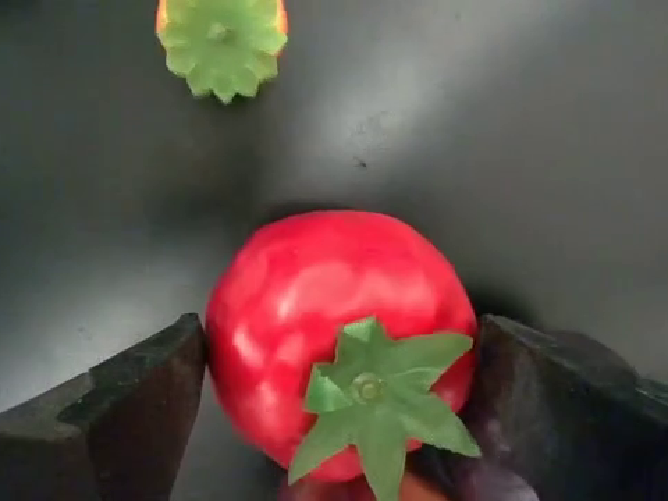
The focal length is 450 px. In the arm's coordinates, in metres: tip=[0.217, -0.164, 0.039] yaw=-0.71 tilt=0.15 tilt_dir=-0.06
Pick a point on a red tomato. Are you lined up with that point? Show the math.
Red tomato: at (326, 327)
Spot straight below the gripper: (344, 333)
Gap right in the picture ≈ -0.007 m
Gap up in the picture ≈ 0.008 m
Picture right, in the arm's axes = (cos(yaw), sin(yaw)) = (cos(-0.71), sin(-0.71)) = (0.758, -0.652)
Picture up, in the arm's axes = (-sin(yaw), cos(yaw)) = (0.652, 0.758)
Move = gap right × picture right + gap up × picture up = -0.007 × (0.758, -0.652) + 0.008 × (0.652, 0.758) = (0.000, 0.011) m
Target = tip + move = (0.217, -0.164) + (0.000, 0.011) = (0.217, -0.153) m
Length of the move = √(0.000² + 0.011²) = 0.011 m
Lined up (within 0.02 m)? 0.011 < 0.02, so yes
